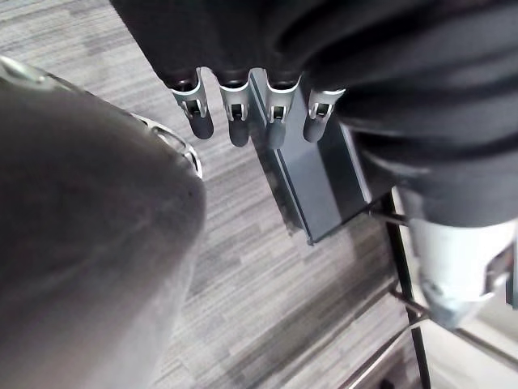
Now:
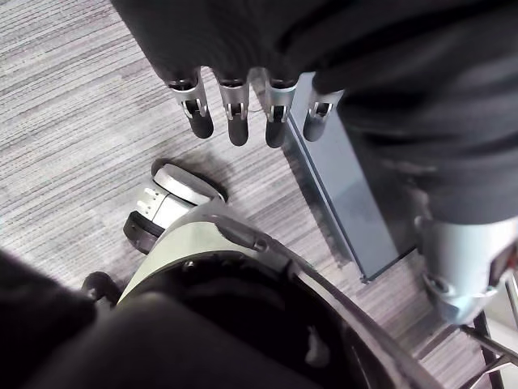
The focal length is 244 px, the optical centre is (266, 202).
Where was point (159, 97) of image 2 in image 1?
[112, 41]
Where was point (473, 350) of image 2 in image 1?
[400, 312]
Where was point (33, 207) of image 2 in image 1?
out of view
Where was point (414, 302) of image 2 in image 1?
[353, 268]
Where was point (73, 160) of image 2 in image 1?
hidden
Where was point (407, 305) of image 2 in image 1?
[347, 271]
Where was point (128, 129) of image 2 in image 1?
[73, 72]
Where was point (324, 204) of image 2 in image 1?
[280, 171]
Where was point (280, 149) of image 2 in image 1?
hidden
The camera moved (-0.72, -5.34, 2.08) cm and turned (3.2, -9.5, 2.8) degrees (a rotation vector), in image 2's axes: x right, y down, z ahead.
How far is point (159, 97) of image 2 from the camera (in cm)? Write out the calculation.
Same point in image 1: (112, 41)
Lens distortion: small
Corrected for the turn = (112, 41) rotated by (-3.2, 9.5, -2.8) degrees = (161, 78)
Parallax in y = 78 − 97 = -19 px
Pixels from centre = 78 − 202 = -124 px
Depth = (focal length × move down − pixels from centre × move ahead) / parallax = (244 × (-5.34) − (-124) × 2.08) / (-19) = (-1302.96 − (-257.92)) / (-19) = -1045.04 / (-19) = 55.0 cm
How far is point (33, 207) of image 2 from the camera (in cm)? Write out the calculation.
Same point in image 1: out of view, so can't triangulate
Estimated depth ≈ 50.2 cm
